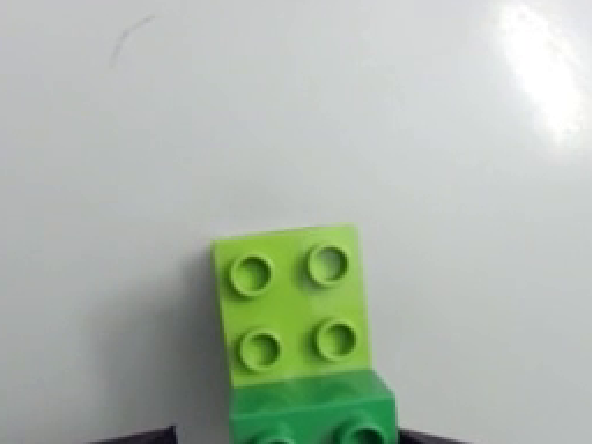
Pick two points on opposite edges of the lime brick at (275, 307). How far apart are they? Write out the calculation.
Real size ≈ 3.1 cm
Opposite edges: (220, 314), (364, 296)
Size in pixels = √((364 − 220)² + (314 − 296)²) = 145 px
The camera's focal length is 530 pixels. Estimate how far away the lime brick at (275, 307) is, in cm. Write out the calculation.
Distance = focal length × real size ÷ size in pixels = 530 × 3.1 ÷ 145 = 11.3 cm
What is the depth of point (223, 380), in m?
0.172
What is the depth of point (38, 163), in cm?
15.9
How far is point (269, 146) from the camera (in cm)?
16.2
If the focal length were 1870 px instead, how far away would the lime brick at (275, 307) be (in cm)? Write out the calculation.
Distance = focal length × real size ÷ size in pixels = 1870 × 3.1 ÷ 145 = 40.0 cm
